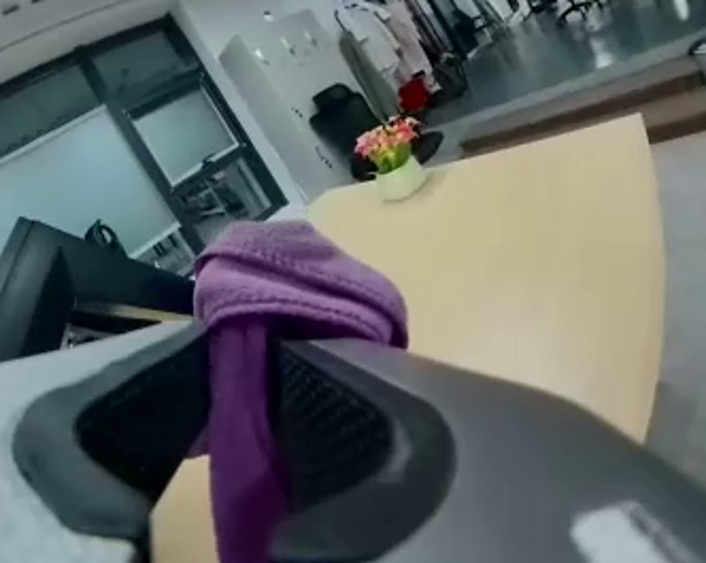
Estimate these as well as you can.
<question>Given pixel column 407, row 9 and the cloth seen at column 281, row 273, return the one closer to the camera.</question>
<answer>cloth seen at column 281, row 273</answer>
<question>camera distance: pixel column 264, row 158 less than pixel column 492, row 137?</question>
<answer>No.</answer>
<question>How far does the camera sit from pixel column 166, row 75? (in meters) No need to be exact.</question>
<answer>2.0</answer>
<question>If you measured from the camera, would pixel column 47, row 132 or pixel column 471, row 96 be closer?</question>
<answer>pixel column 47, row 132</answer>
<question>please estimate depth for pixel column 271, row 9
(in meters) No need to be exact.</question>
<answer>2.2</answer>
